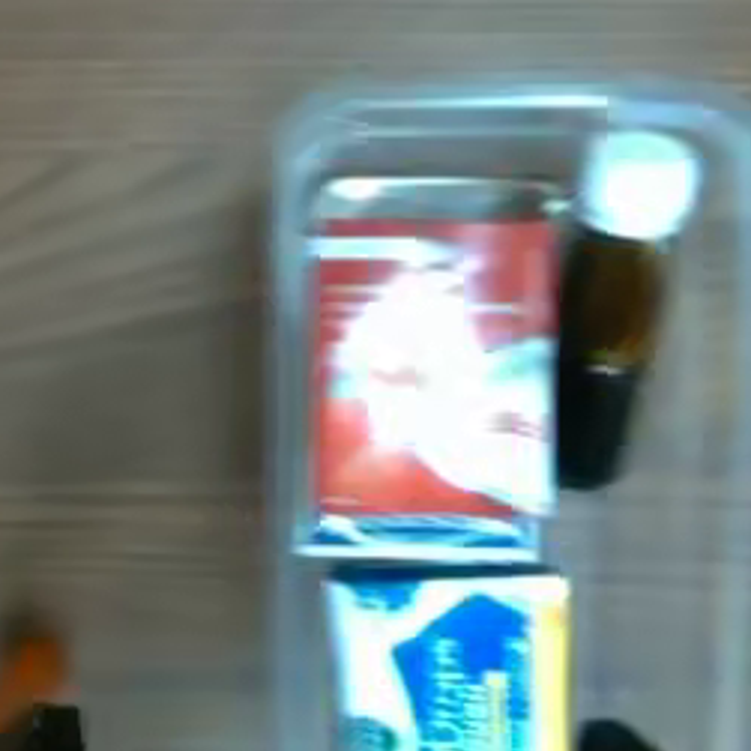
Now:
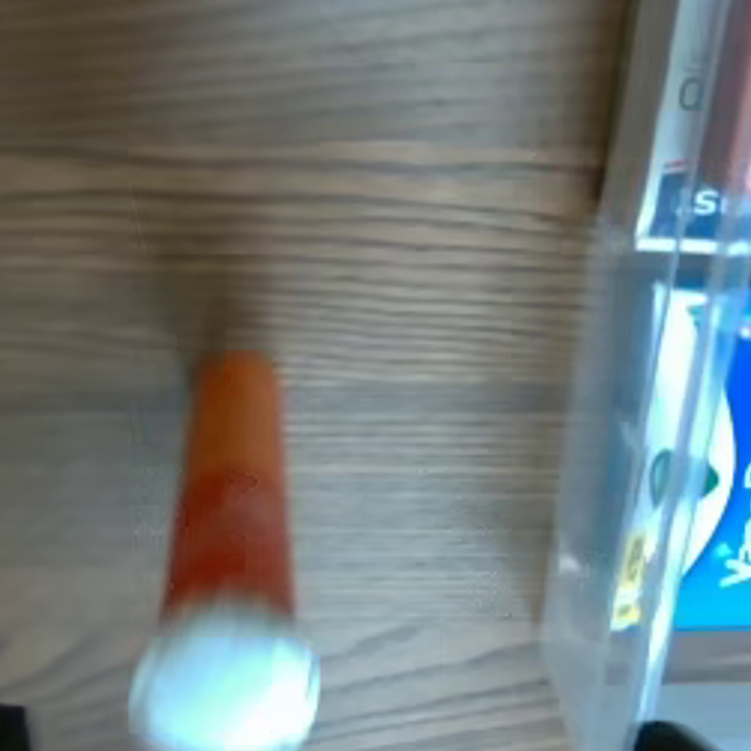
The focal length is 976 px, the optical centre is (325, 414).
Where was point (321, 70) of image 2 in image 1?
[87, 431]
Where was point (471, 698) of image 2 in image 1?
out of view
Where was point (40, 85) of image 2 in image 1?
out of view
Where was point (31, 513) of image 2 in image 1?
out of view
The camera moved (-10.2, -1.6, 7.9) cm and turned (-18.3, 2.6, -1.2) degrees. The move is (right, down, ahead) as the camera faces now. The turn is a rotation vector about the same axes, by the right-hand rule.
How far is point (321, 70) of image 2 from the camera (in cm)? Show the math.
Same point in image 1: (87, 431)
Lens distortion: small
Without the rotation = (87, 431) rotated by (18.3, -2.6, 1.2) degrees = (29, 102)
Parallax in x = 29 - 321 = -292 px
Pixels from centre = 29 - 325 = -296 px
Depth = (focal length * move right - pixels from centre * move ahead) / parallax = (976 * (-10.2) - (-296) * 7.9) / (-292) = (-9955.2 - (-2338.4)) / (-292) = -7616.8 / (-292) = 26.1 cm
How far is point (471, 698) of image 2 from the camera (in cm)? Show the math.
Same point in image 1: out of view, so can't triangulate
Depth ~ 35.6 cm
